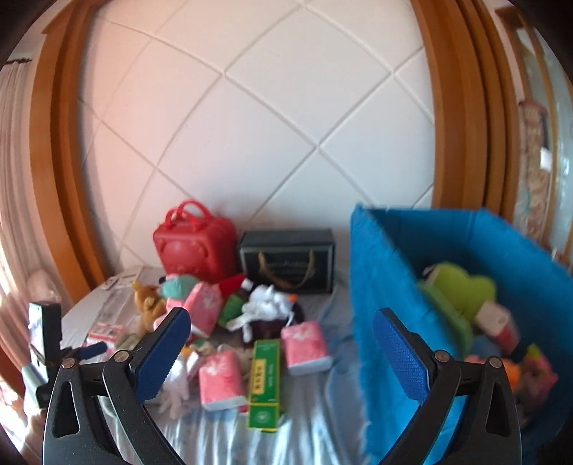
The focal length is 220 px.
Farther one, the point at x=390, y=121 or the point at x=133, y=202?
The point at x=133, y=202.

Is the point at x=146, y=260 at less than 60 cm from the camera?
No.

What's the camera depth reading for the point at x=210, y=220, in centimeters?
63.7 cm.

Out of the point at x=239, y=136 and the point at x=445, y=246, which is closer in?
The point at x=445, y=246.

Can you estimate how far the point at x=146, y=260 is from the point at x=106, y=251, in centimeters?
26.0 cm.

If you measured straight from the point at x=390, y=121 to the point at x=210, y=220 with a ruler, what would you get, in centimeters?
67.8 cm.

